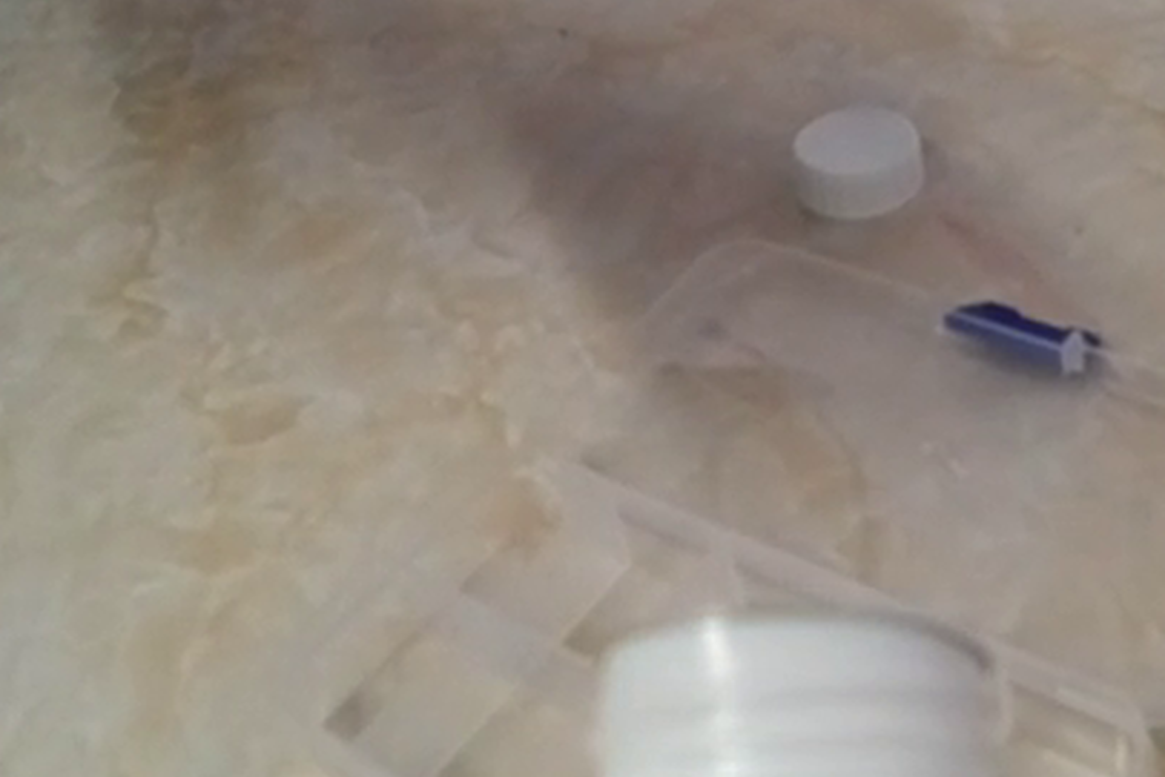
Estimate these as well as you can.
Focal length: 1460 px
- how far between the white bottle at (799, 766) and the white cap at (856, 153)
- approx 25.5 cm
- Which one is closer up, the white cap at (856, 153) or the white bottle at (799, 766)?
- The white bottle, by the look of it.
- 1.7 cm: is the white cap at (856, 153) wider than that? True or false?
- True
